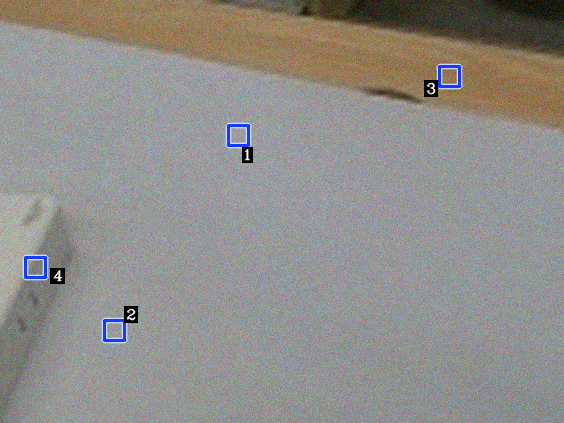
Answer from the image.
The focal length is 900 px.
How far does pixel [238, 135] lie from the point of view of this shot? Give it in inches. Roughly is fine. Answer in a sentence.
The depth is 16 inches.

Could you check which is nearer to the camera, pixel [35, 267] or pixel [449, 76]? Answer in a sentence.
Pixel [35, 267] is nearer.

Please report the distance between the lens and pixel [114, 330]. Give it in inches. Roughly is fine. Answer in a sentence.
I'd say 12 inches.

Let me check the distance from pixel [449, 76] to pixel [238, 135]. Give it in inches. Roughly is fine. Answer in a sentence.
I get 5 inches.

